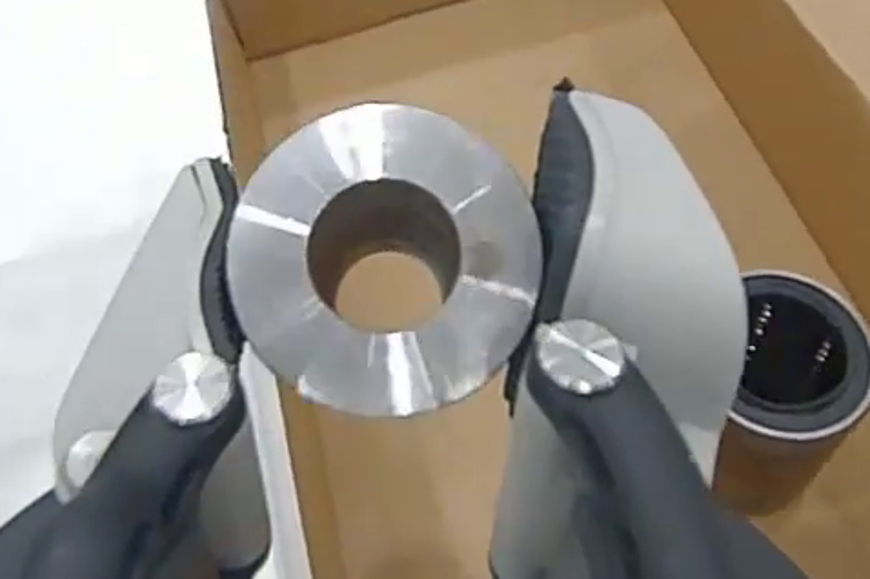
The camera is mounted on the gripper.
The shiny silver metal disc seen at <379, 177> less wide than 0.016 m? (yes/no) No
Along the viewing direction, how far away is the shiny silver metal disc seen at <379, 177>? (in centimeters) Roughly 11 cm
